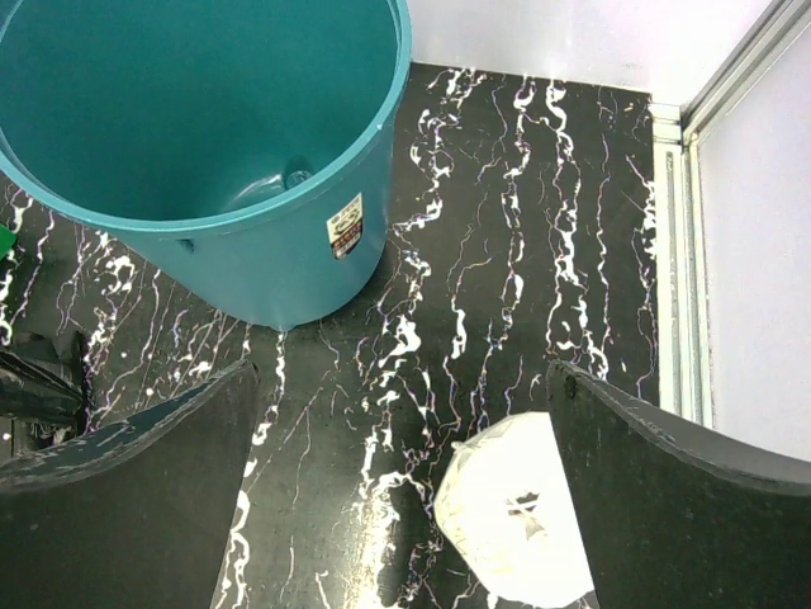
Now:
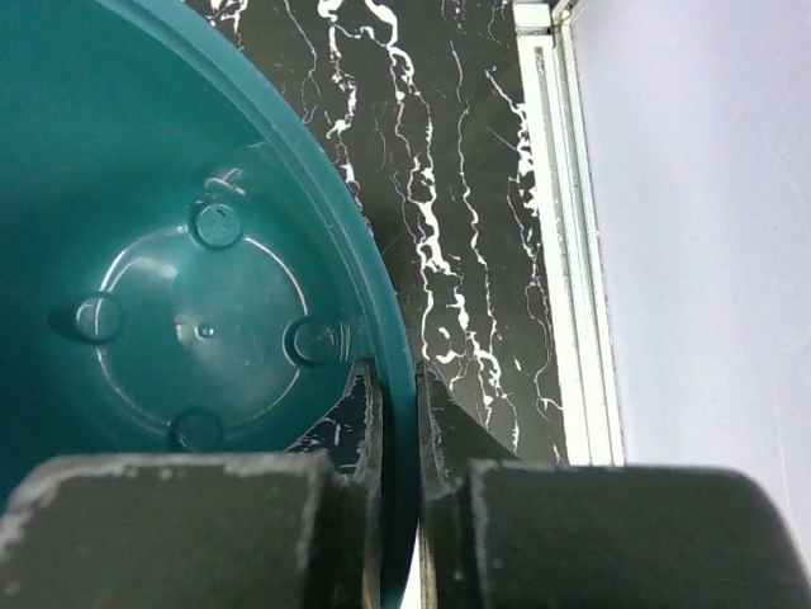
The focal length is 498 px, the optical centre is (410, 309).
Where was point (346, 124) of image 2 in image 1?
[519, 172]
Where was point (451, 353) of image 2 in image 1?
[569, 343]
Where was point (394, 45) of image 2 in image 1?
[562, 130]
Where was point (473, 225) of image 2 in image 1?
[601, 254]
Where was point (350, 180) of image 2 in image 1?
[514, 207]
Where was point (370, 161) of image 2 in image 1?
[531, 197]
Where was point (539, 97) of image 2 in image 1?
[666, 184]
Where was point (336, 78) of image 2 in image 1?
[517, 143]
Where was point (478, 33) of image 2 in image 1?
[624, 133]
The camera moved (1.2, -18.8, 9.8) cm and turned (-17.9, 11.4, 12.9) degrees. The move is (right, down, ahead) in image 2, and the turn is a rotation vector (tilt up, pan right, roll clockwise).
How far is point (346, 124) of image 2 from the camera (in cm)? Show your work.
In image 1: (519, 172)
Lens distortion: small
Without the rotation = (519, 172) rotated by (17.9, -11.4, -12.9) degrees = (370, -26)
Parallax in y = -26 - 124 = -150 px
Pixels from centre = -26 - 309 = -335 px
Depth = (focal length × move down - pixels from centre × move ahead) / parallax = (498 × (-18.8) - (-335) × 9.8) / (-150) = (-9362.4 - (-3283)) / (-150) = -6079.4 / (-150) = 40.5 cm
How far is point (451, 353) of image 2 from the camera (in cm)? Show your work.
In image 1: (569, 343)
Lens distortion: small
Without the rotation = (569, 343) rotated by (17.9, -11.4, -12.9) degrees = (455, 162)
Parallax in y = 162 - 353 = -191 px
Pixels from centre = 162 - 309 = -147 px
Depth = (focal length × move down - pixels from centre × move ahead) / parallax = (498 × (-18.8) - (-147) × 9.8) / (-191) = (-9362.4 - (-1440.6)) / (-191) = -7921.8 / (-191) = 41.5 cm
